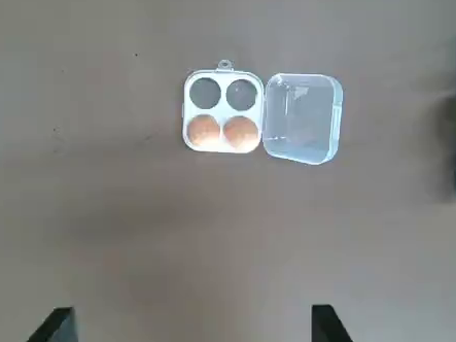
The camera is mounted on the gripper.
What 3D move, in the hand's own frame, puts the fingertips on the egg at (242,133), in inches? 1.4 in right; 2.3 in up; 13.8 in forward
